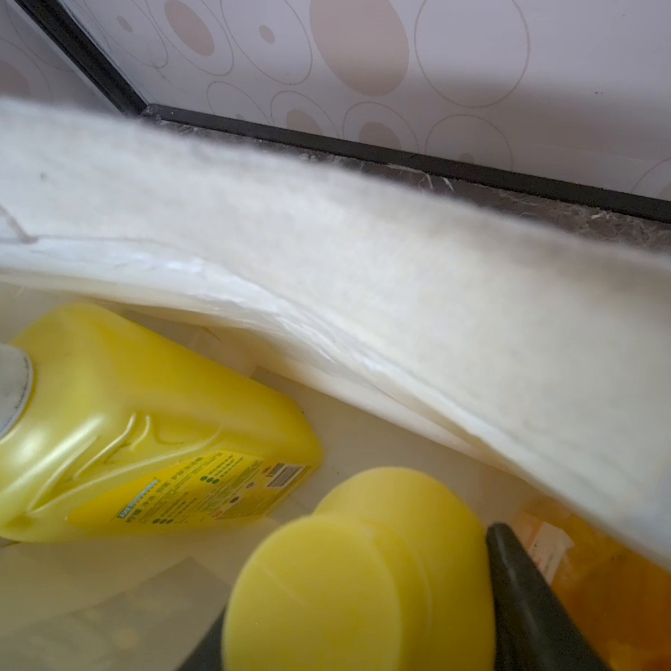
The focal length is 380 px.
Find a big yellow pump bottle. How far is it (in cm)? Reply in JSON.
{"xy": [120, 436], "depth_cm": 14.9}
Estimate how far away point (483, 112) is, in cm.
37.6
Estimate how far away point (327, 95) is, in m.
0.437
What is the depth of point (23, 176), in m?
0.065
